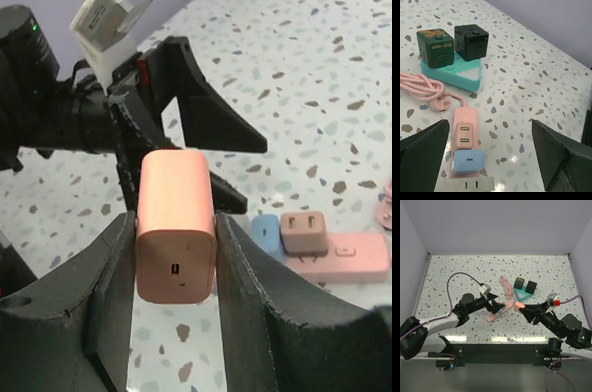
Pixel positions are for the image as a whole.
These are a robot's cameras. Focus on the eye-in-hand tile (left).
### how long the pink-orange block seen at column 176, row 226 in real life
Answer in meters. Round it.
about 0.06 m

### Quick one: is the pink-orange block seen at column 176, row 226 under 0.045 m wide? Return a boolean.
true

